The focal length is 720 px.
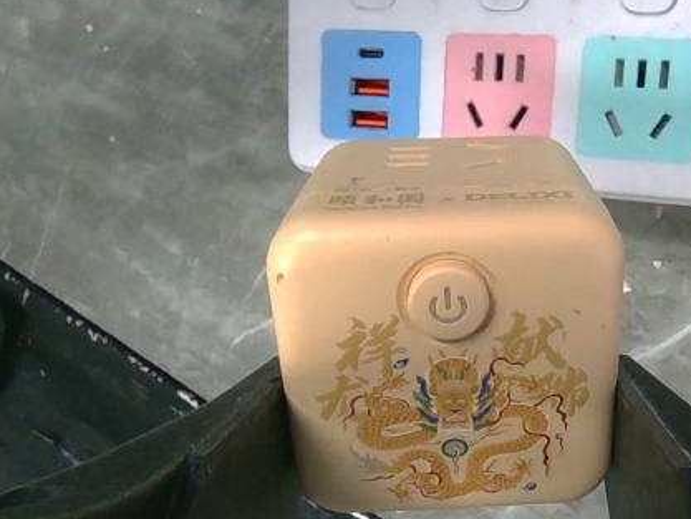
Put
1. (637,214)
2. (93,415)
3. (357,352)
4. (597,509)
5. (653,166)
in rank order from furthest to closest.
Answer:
(93,415) → (597,509) → (637,214) → (653,166) → (357,352)

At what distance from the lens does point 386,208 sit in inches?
4.44

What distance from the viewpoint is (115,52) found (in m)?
0.315

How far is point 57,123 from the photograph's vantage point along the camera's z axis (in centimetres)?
33.6

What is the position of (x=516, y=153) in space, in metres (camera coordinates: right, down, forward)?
(0.033, -0.021, 0.136)

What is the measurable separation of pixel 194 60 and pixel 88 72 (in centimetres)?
5.3

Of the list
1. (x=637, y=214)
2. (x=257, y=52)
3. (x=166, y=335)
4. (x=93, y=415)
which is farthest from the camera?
(x=93, y=415)

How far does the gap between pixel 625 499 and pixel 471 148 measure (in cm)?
7.3

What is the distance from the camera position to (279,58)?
280 millimetres

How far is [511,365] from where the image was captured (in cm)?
11.3

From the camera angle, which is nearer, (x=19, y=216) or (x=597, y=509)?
(x=597, y=509)

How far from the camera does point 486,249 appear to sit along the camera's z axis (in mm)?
107

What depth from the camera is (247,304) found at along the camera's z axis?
306mm

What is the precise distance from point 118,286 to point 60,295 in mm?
34

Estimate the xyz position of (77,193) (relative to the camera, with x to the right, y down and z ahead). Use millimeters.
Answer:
(-112, -28, 338)

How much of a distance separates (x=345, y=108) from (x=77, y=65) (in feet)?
0.471

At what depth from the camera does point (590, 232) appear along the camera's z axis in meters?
0.105

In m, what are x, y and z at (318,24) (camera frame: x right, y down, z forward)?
(-0.007, -0.075, 0.236)

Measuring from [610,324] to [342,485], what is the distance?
0.054m

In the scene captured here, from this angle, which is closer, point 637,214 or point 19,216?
point 637,214

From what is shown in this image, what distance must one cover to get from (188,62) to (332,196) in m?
0.199

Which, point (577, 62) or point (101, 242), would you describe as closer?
point (577, 62)

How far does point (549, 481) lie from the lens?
120 millimetres
